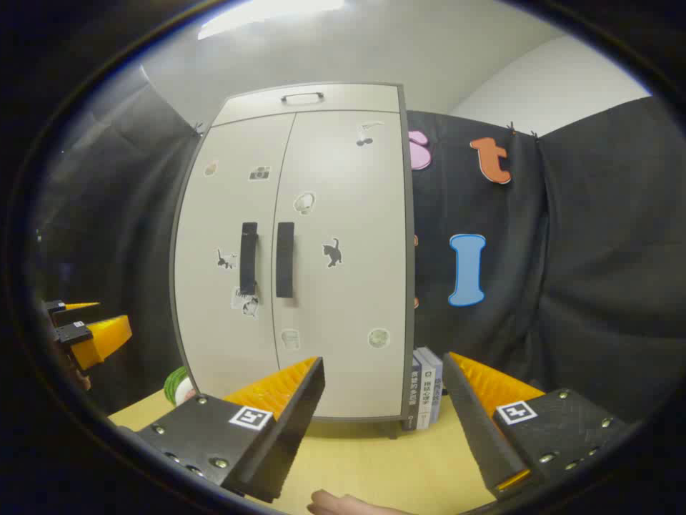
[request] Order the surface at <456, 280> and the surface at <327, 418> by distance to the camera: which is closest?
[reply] the surface at <327, 418>
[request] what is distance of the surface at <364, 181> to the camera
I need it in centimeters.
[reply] 43.9 centimeters
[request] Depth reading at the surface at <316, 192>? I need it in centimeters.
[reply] 44.5 centimeters
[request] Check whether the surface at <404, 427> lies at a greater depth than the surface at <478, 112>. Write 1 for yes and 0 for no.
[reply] 0
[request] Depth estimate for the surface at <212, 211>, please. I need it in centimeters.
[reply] 48.1 centimeters
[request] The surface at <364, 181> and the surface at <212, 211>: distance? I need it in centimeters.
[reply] 36.4 centimeters
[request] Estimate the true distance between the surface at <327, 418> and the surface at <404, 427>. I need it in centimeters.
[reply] 26.8 centimeters
